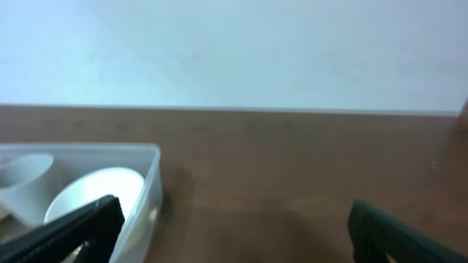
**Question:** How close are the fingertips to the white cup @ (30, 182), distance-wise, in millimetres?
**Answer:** 336 mm

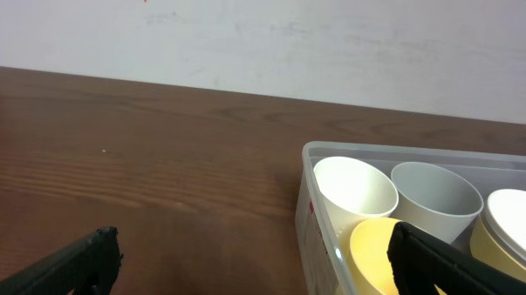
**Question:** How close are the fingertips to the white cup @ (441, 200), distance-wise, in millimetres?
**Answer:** 269 mm

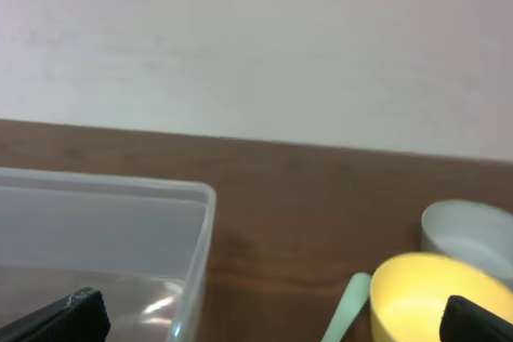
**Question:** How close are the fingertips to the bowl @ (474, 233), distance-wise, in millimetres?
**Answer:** 375 mm

